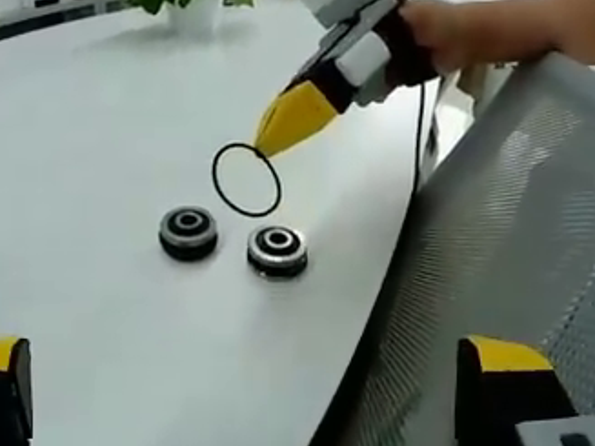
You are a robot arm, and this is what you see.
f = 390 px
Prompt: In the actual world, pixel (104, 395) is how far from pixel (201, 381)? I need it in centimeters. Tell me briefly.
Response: The distance is about 5.5 cm.

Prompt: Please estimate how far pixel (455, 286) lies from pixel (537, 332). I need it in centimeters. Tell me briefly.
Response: Around 8.9 cm.

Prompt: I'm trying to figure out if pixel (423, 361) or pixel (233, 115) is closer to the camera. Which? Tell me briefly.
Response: Should be pixel (423, 361).

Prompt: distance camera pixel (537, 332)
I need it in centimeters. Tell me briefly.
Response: Estimated at 14.3 cm.

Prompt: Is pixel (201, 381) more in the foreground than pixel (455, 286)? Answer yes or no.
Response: Yes

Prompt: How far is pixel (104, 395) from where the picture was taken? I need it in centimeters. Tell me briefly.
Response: The camera is 17.6 cm from pixel (104, 395).

